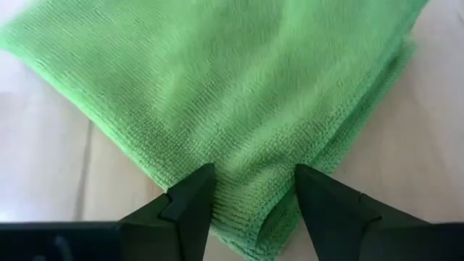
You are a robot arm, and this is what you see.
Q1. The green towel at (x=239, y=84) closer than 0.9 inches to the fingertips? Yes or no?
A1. No

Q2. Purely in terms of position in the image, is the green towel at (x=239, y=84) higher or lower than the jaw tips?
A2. Higher

